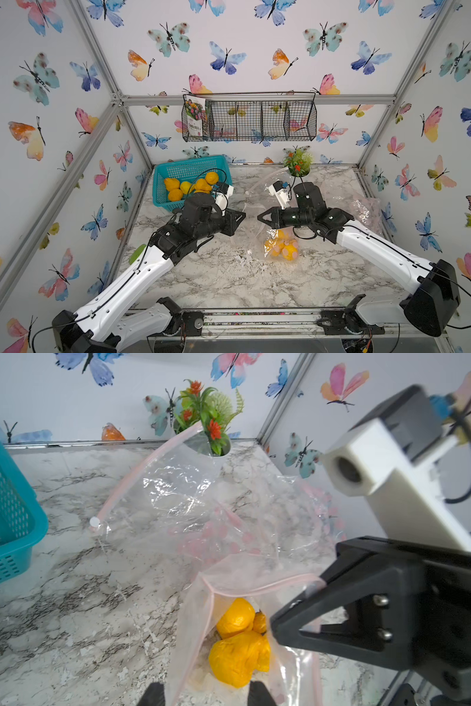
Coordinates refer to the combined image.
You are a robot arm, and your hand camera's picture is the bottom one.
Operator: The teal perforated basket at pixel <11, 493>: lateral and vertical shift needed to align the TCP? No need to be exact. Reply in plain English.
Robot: Move 25 cm left and 3 cm up to align with the teal perforated basket at pixel <11, 493>.
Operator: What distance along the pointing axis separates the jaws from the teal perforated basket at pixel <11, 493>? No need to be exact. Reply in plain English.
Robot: That'd be 24 cm.
